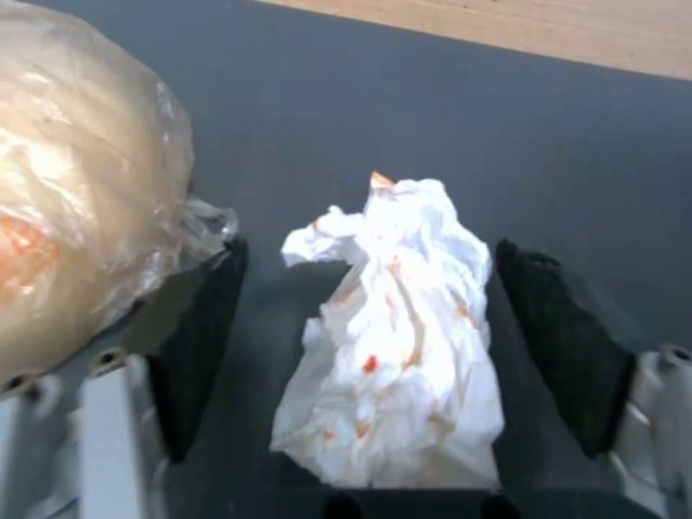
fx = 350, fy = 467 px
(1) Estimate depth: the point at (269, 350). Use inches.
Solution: The depth is 4.1 inches.
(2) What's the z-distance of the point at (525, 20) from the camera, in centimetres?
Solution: 19.9 centimetres from the camera.
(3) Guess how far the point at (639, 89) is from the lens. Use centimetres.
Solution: Approximately 17.7 centimetres.
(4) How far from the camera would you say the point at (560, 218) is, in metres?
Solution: Roughly 0.131 metres from the viewpoint.
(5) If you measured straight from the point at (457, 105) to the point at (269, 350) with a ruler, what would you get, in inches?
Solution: I'd say 4.4 inches.
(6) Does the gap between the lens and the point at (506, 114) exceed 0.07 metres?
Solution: Yep
